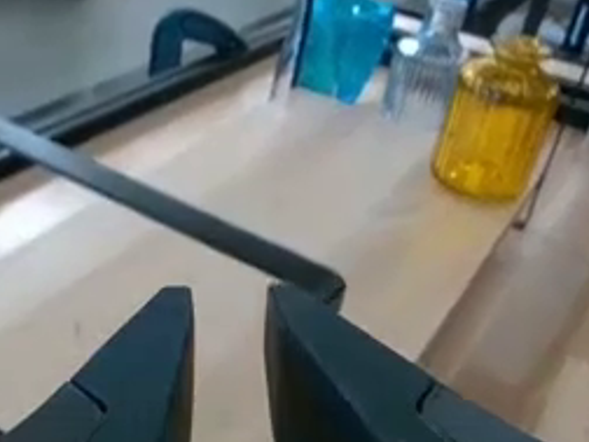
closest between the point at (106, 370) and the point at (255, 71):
The point at (106, 370).
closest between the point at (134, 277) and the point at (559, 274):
The point at (134, 277).
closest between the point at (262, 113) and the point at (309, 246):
The point at (309, 246).
